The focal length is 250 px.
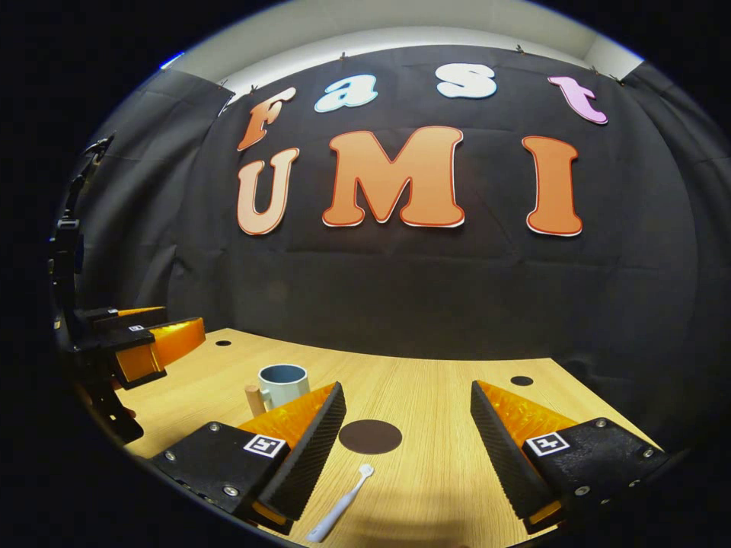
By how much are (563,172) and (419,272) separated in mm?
487

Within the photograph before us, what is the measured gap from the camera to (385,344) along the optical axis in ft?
2.05

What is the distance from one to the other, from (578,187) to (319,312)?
2.628ft

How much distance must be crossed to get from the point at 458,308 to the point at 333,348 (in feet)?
1.22

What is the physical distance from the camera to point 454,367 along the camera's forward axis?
0.53m

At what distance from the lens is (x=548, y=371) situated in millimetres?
428

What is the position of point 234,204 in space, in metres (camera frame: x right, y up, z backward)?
(-0.478, 0.278, -0.749)

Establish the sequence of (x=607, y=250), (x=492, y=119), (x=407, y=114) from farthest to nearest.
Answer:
(x=407, y=114) → (x=492, y=119) → (x=607, y=250)

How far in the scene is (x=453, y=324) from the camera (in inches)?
22.16

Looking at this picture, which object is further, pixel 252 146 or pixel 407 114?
pixel 252 146

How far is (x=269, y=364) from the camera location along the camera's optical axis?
0.55m

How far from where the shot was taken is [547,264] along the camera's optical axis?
0.46m

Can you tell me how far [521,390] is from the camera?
1.234ft

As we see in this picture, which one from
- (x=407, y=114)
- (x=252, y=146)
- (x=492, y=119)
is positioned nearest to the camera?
(x=492, y=119)

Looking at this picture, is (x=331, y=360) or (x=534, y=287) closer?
(x=534, y=287)

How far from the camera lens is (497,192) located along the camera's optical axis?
0.48m

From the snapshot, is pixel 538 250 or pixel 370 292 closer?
pixel 538 250

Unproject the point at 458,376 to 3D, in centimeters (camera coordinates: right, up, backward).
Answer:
(20.6, -26.8, -48.4)

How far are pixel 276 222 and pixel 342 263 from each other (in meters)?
0.26

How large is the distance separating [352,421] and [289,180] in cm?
70.4

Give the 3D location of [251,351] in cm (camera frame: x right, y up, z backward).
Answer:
(-33.7, -24.5, -61.9)

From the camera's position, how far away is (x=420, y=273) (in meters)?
0.57

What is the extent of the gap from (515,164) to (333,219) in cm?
49.2
